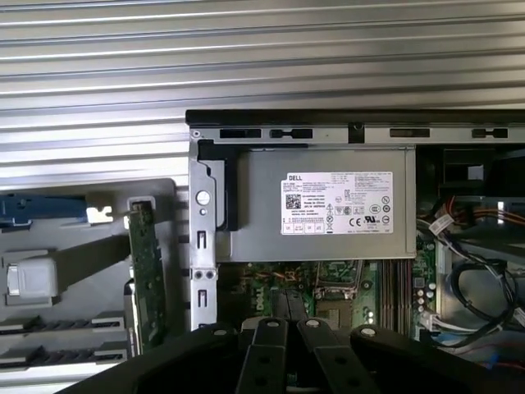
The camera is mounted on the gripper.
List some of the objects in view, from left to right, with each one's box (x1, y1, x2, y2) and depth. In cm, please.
1. blue plastic part: [0, 194, 88, 228]; 24.2 cm
2. white plastic part: [17, 256, 58, 299]; 23.4 cm
3. white plastic part: [86, 206, 114, 224]; 25.2 cm
4. green circuit board: [129, 201, 166, 352]; 32.5 cm
5. green motherboard: [219, 238, 436, 337]; 36.7 cm
6. green circuit board: [240, 263, 315, 316]; 36.7 cm
7. green circuit board: [351, 261, 377, 328]; 37.0 cm
8. green circuit board: [412, 237, 437, 335]; 37.0 cm
9. black cable: [418, 221, 518, 348]; 31.3 cm
10. white plastic part: [419, 310, 439, 332]; 35.2 cm
11. black cable: [428, 197, 449, 218]; 33.4 cm
12. blue plastic part: [436, 333, 464, 343]; 34.5 cm
13. black cable: [450, 263, 523, 331]; 37.7 cm
14. blue plastic part: [486, 354, 500, 369]; 37.8 cm

